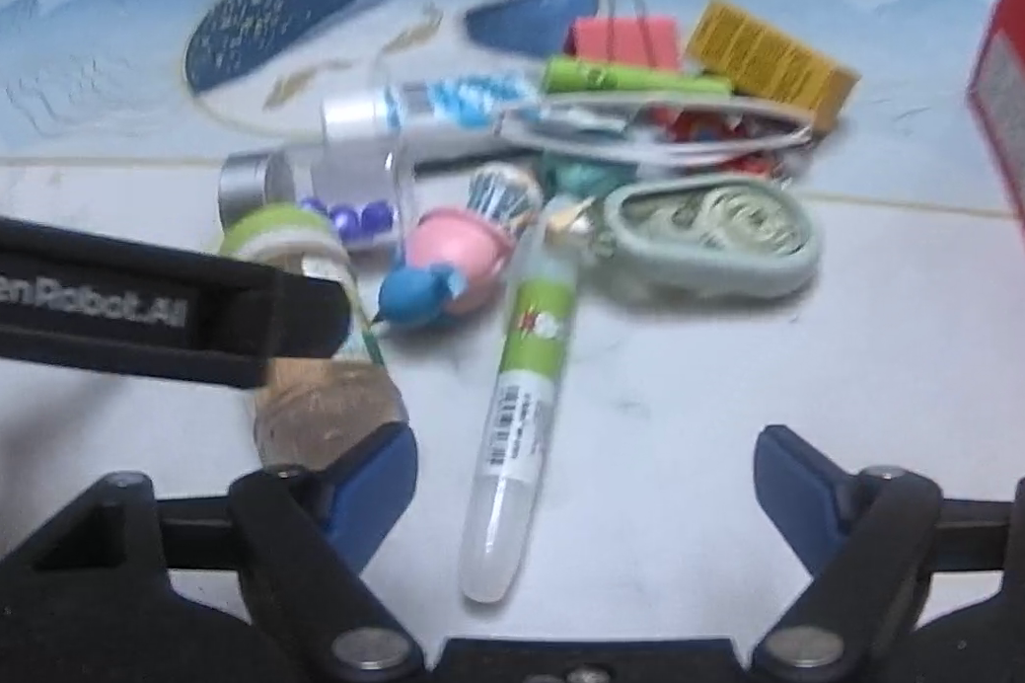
1. Which has less clearance from the photo's bottom edge, the green-and-white tube or the pink-and-blue figurine?
the green-and-white tube
2. Which image half, right or left, should the arm drop a lid in so it is on the other side from the pale green tin at x=704, y=233?
left
